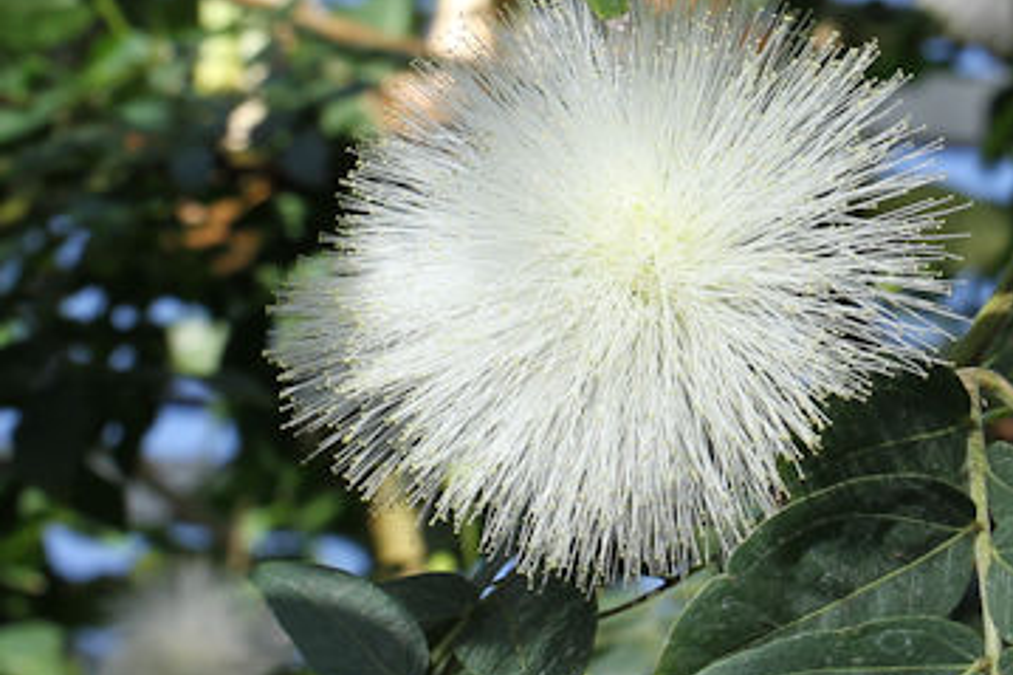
Find the depth of the green leaf @ <830, 569>. In cm, please.
=> 25.6cm
